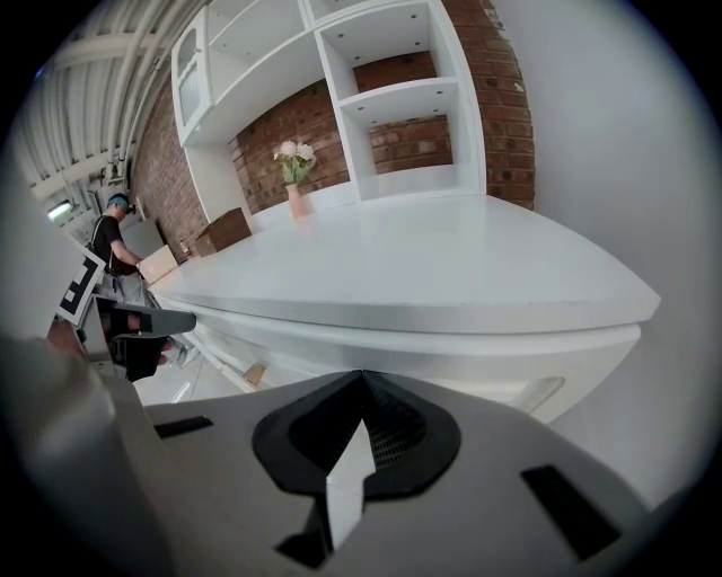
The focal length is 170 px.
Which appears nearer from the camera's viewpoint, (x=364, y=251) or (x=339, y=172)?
(x=364, y=251)

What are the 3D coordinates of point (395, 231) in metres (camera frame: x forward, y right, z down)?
(0.154, 0.031, -0.052)

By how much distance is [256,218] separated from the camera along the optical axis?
764 millimetres

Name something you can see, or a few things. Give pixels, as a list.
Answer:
- small tan knob (256, 373)

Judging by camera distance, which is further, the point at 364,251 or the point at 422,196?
the point at 422,196

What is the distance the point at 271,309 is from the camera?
0.365ft

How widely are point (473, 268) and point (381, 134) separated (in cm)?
67.8

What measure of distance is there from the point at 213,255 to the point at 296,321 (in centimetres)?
53.7

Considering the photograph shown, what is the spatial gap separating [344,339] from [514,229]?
0.569 feet

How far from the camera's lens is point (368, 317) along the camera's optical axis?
77 millimetres

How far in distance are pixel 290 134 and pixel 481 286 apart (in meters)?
0.908

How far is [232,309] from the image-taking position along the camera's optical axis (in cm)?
12.6

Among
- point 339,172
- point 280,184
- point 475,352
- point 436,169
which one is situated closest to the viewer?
point 475,352

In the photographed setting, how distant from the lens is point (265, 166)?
2.229ft

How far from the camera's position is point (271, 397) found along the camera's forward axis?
0.216 feet

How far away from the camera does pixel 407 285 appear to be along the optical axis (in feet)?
0.291

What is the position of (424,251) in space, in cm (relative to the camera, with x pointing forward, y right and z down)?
(11.6, 4.4, -2.5)

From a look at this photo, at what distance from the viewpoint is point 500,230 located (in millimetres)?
123
